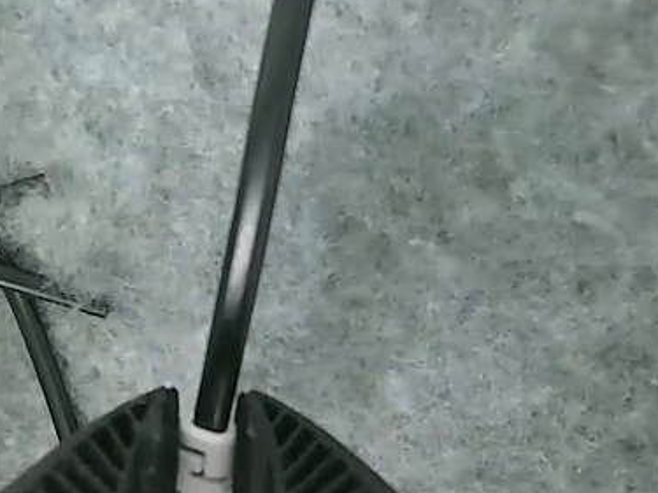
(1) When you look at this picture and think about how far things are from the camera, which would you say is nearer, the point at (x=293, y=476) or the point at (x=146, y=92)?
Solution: point at (x=293, y=476)
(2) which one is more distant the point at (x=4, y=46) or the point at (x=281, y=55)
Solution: point at (x=4, y=46)
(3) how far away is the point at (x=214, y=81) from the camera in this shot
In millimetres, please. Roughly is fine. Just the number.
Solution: 177
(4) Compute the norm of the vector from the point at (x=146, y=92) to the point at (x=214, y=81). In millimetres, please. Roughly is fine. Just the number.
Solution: 16
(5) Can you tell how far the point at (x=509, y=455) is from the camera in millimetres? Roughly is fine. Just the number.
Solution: 180
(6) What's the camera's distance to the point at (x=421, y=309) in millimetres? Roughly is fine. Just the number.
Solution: 179
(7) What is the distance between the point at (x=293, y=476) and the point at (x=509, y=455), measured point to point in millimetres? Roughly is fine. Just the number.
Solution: 85
